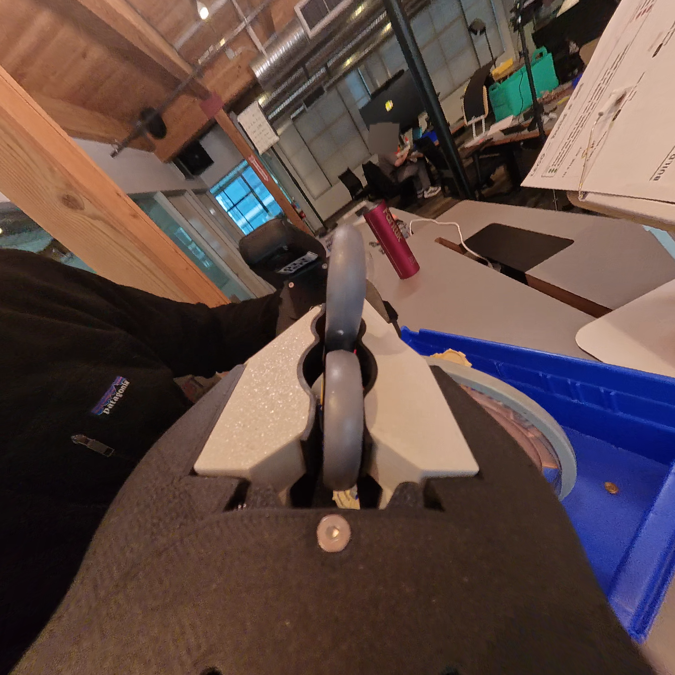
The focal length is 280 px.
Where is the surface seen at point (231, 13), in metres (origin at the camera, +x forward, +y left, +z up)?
(3.576, 1.343, 4.096)

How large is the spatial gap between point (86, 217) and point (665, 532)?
1.158 metres

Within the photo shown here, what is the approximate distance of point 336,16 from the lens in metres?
3.538

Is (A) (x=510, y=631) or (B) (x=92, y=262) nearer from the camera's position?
(A) (x=510, y=631)

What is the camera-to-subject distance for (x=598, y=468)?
25.4 cm

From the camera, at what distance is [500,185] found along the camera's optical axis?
3055 millimetres

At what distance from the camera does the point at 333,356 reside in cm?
9.2

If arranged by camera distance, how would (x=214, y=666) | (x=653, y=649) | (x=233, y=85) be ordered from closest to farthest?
1. (x=214, y=666)
2. (x=653, y=649)
3. (x=233, y=85)

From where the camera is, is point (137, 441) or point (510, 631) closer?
point (510, 631)

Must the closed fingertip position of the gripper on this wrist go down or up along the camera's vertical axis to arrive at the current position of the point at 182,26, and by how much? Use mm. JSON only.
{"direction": "up", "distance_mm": 3629}

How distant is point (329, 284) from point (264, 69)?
5209 mm

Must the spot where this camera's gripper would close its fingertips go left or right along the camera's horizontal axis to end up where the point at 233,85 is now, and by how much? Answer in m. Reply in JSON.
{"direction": "left", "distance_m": 1.568}

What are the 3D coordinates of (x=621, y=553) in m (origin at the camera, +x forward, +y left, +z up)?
(0.214, -0.215, -0.164)

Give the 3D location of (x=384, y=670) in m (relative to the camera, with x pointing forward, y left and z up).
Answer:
(0.036, -0.006, -0.043)

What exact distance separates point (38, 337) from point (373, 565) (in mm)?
365

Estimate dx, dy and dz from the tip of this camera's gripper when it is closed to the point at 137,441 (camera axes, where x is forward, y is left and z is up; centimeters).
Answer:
(12.9, 20.0, -11.9)

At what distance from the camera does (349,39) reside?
466.7 centimetres

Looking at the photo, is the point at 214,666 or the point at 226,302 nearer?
the point at 214,666

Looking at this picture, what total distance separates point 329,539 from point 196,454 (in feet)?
0.119

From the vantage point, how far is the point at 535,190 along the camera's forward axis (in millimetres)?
2585

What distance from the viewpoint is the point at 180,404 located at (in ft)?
1.166

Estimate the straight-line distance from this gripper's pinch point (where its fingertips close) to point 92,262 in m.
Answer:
1.009

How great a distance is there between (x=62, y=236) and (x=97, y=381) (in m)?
0.805

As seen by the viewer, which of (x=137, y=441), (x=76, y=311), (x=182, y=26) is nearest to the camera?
(x=137, y=441)

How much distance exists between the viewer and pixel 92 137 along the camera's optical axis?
3.367 m

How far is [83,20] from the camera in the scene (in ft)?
8.181

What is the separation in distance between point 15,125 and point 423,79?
1.163 meters
